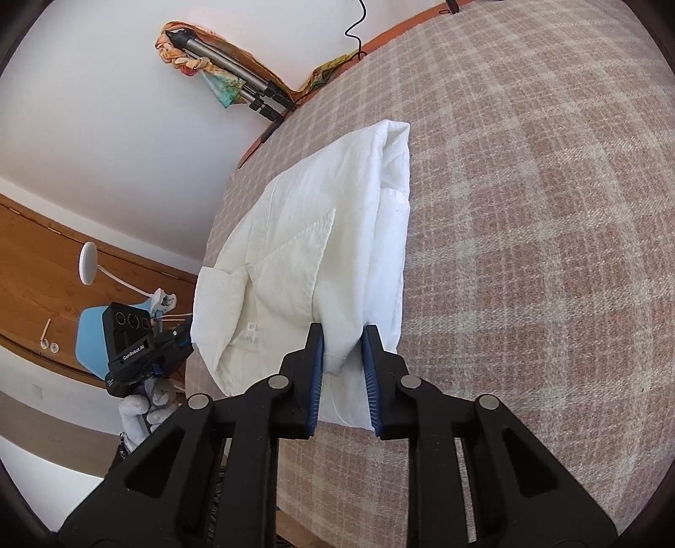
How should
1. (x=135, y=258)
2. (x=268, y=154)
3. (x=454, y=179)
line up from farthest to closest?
(x=135, y=258) > (x=268, y=154) > (x=454, y=179)

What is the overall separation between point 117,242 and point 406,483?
1858 mm

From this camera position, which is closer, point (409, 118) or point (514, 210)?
point (514, 210)

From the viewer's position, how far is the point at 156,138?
1.857ft

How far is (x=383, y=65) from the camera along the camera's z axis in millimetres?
258

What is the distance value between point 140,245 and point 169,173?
0.955m

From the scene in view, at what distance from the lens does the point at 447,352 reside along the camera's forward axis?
0.115 metres

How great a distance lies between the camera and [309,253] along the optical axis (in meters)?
0.136

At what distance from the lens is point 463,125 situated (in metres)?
0.147

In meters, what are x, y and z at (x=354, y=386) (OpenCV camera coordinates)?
(0.008, 0.060, 0.121)

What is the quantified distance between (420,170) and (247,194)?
36.9 cm

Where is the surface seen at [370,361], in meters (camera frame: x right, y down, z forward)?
(0.013, 0.037, 0.096)

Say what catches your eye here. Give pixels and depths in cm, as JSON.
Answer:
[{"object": "colourful cloth", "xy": [228, 80], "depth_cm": 36.8}]

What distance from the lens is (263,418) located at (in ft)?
0.201

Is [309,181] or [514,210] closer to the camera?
[514,210]

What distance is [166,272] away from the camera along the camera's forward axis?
1470mm

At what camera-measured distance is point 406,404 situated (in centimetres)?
7.1

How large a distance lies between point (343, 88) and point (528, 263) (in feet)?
1.126
